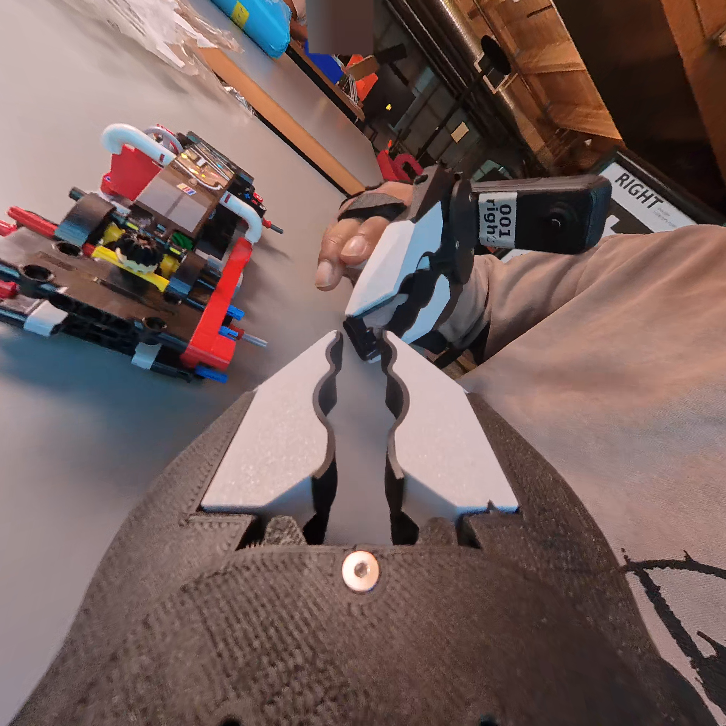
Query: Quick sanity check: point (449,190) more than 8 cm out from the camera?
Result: yes
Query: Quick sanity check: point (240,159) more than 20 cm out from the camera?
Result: yes
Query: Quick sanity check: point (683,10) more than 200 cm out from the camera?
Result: yes
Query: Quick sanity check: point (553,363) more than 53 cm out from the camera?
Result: no
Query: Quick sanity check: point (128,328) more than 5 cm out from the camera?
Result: yes
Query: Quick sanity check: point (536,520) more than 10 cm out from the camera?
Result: no
